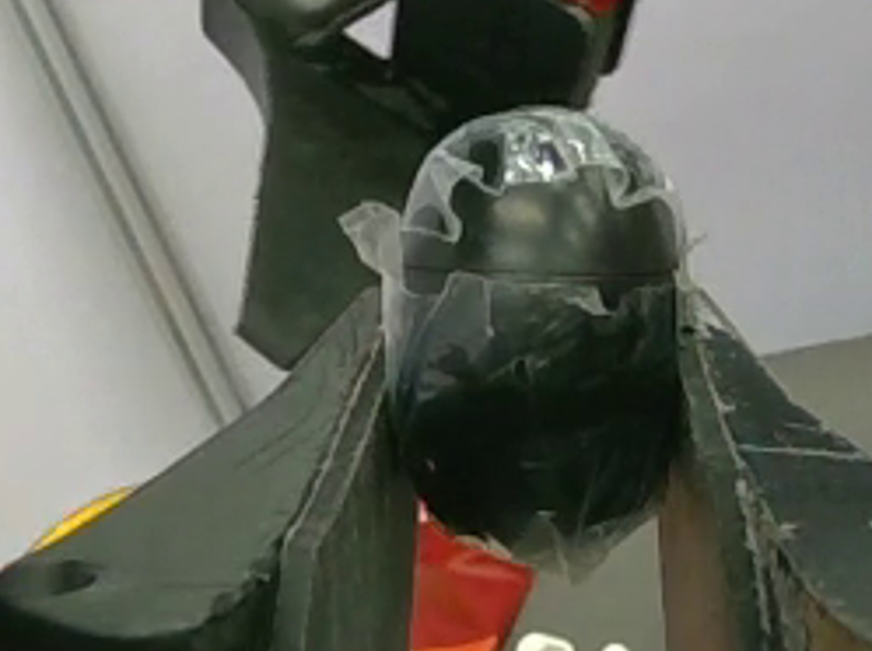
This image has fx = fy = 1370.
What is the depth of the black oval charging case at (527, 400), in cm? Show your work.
Real span ≈ 3.8 cm
Endpoints: (527, 110), (527, 561)
Apparent span = 561 − 110 = 451 px
Distance from the camera = focal length × real span ÷ apparent span = 1370 × 3.8 ÷ 451 = 11.5 cm
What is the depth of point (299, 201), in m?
0.263
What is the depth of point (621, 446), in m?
0.112
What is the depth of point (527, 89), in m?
0.278
